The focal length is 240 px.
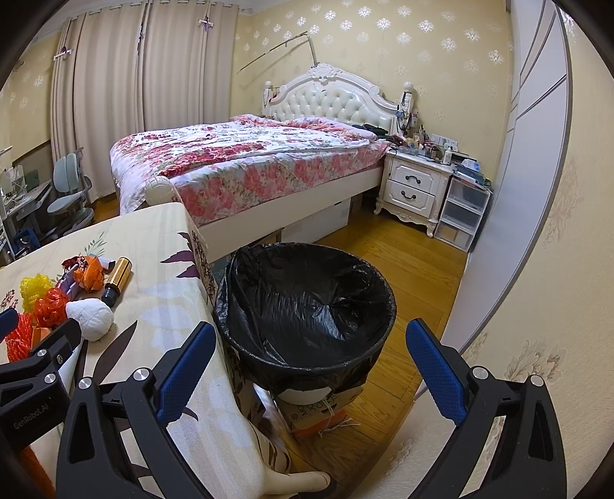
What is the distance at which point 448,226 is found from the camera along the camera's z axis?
5.201ft

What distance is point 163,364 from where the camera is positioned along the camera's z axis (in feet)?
0.23

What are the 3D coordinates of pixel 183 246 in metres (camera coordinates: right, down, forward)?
(-0.183, -0.006, 0.317)

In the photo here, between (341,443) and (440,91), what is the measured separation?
240.4 cm

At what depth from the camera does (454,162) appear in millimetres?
1495

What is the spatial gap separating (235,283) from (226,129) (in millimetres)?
1845

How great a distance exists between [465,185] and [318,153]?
109.3cm

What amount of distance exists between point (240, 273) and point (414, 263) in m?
1.29

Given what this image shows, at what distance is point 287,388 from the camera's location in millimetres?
268

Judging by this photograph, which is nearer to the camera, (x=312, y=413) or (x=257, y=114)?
(x=312, y=413)

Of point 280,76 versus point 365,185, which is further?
point 280,76

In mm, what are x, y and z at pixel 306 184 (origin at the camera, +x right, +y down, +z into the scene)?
(-4, -323, 1142)

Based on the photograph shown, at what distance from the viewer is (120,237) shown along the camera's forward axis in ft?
1.05

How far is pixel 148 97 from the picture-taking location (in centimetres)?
187.1

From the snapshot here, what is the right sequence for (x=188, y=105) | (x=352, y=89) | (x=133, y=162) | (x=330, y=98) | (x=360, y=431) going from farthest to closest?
1. (x=188, y=105)
2. (x=330, y=98)
3. (x=352, y=89)
4. (x=133, y=162)
5. (x=360, y=431)

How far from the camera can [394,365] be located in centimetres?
80.9

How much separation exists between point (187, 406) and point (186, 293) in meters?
0.14

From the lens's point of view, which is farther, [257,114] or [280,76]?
[257,114]

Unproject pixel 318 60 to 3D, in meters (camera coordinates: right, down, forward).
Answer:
(0.118, -2.096, 1.994)

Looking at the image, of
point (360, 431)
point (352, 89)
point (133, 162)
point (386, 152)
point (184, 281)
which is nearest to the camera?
point (184, 281)

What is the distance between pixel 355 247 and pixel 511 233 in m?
1.06

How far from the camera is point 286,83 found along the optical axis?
239.7 cm

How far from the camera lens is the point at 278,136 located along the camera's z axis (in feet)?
3.97
